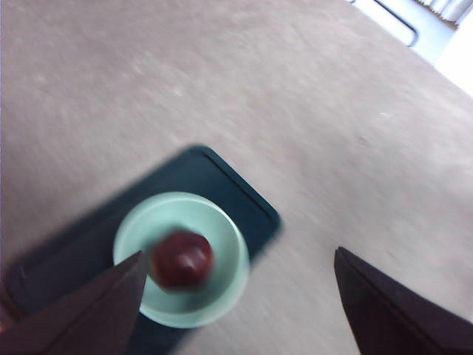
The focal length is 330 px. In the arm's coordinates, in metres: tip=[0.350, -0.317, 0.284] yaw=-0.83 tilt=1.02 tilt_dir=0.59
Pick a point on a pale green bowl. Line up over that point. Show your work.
Pale green bowl: at (168, 211)
Going straight down, the gripper lands: below the image
Error right in the image: about -0.034 m
Error up in the image: about 0.138 m
Image right, in the arm's axes = (cos(yaw), sin(yaw)) = (cos(-0.83), sin(-0.83)) = (0.675, -0.738)
Image up, in the arm's axes = (-sin(yaw), cos(yaw)) = (0.738, 0.675)
Move = error right * image right + error up * image up = -0.034 * (0.675, -0.738) + 0.138 * (0.738, 0.675) = (0.079, 0.118) m
Goal = tip + move = (0.350, -0.317) + (0.079, 0.118) = (0.429, -0.199) m
Distance to move = sqrt(0.079^2 + 0.118^2) = 0.142 m
Lined up already (within 0.02 m)? 0.142 >= 0.02, so no
